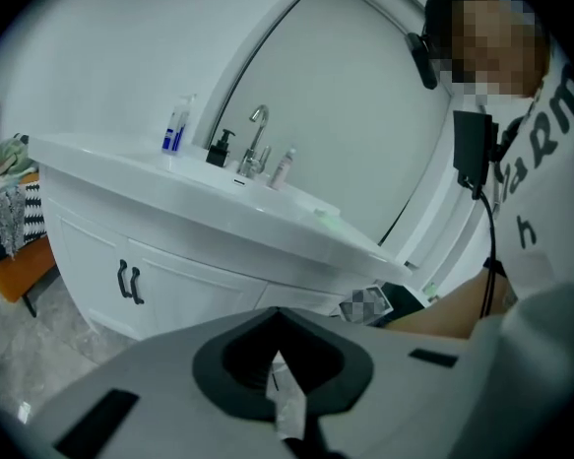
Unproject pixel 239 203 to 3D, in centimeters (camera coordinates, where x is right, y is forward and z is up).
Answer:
(-5.9, 17.9, 3.3)

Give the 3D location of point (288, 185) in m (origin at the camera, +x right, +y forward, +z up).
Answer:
(0.010, 0.683, 0.206)

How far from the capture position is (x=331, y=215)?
2.062 feet

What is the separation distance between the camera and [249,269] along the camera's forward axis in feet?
0.881

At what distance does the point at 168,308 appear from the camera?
0.909ft

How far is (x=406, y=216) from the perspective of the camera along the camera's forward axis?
3.799ft

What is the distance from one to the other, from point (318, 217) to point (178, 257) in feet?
1.587

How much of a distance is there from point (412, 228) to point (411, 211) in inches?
6.22

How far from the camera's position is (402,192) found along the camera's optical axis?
1102 millimetres

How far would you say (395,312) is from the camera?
2.330ft

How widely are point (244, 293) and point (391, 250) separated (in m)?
1.391

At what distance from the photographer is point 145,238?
0.197 m

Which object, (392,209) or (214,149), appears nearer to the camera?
(214,149)

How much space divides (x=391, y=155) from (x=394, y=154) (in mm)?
33

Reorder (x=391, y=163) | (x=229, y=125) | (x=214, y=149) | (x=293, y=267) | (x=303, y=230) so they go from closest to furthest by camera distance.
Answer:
(x=303, y=230), (x=293, y=267), (x=214, y=149), (x=229, y=125), (x=391, y=163)

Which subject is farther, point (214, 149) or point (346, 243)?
point (214, 149)

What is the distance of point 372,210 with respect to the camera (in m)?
1.117

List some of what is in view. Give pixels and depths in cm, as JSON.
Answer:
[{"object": "faucet", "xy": [254, 142], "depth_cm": 52.3}]
